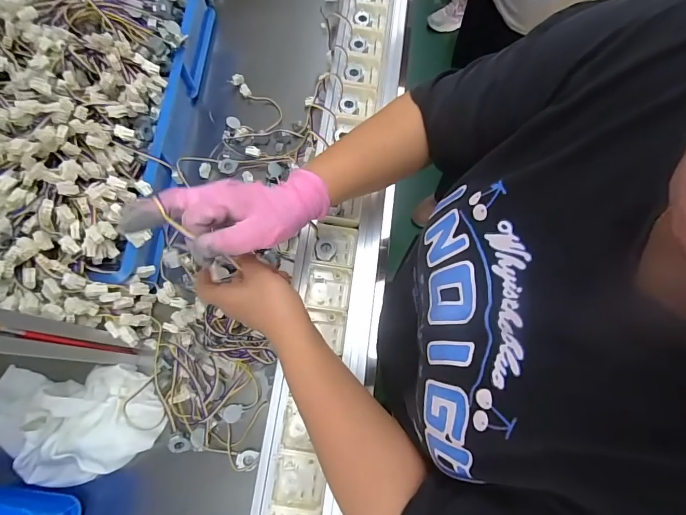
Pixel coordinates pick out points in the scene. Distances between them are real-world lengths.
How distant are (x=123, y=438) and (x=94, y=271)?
225 mm

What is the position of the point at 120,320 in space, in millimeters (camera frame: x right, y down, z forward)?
(-301, 85, 514)

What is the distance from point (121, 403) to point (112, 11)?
1.951ft

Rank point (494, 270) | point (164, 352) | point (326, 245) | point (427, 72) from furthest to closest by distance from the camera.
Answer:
point (427, 72) > point (164, 352) > point (326, 245) > point (494, 270)

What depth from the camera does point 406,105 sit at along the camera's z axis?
389mm

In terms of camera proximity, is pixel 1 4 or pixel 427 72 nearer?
pixel 1 4

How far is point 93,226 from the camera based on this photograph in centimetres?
48.1

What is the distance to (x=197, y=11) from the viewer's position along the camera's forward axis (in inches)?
28.71

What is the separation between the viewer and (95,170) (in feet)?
1.668

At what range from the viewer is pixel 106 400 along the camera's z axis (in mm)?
537

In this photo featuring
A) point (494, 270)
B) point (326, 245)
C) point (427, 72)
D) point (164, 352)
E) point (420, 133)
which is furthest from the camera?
point (427, 72)

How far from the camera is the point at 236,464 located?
1.655 ft

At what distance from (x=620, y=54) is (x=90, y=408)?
2.174 ft

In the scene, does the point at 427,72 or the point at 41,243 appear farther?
the point at 427,72

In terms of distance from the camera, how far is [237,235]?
319mm

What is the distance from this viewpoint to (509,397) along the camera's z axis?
0.222 meters

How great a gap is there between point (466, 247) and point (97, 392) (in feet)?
1.786

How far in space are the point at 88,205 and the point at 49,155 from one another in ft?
0.345

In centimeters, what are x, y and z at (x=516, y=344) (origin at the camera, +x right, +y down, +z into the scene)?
(10.6, 5.3, 23.3)

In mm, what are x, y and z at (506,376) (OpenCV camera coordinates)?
(99, 72, 230)

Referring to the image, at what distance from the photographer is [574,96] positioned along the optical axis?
0.750ft

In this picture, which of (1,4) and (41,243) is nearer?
(41,243)

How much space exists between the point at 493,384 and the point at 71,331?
462mm
